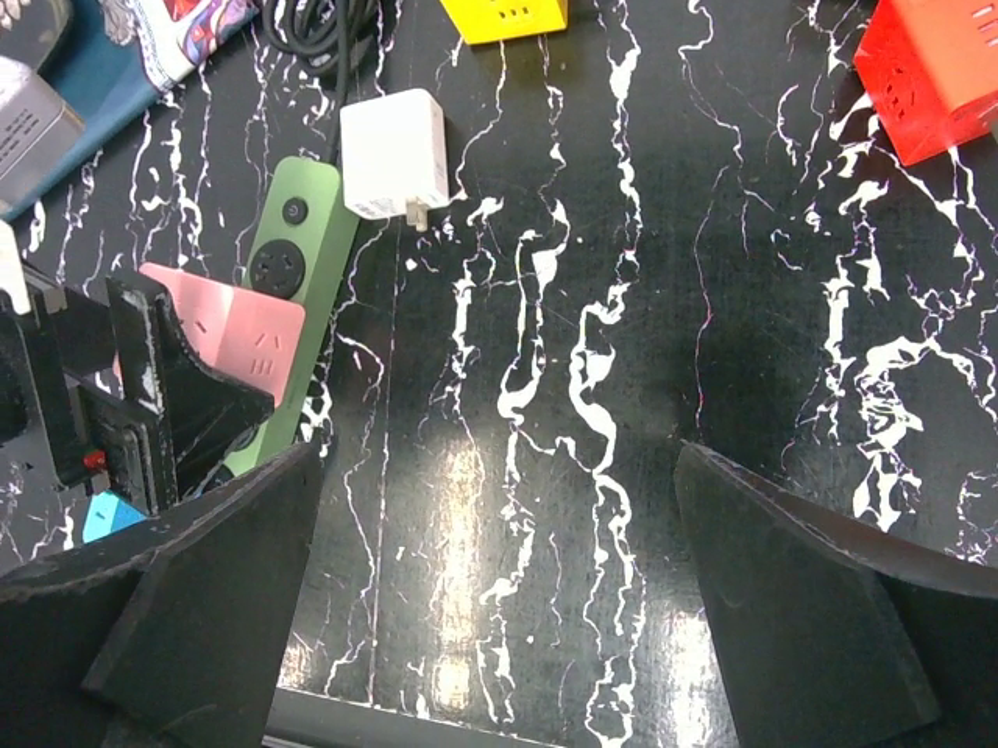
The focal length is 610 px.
**If the gripper were to line up with the green power strip, would it shift left or right?**
left

**how far do the fingers have to go forward to get to the green power strip
I need it in cm.**
20.1cm

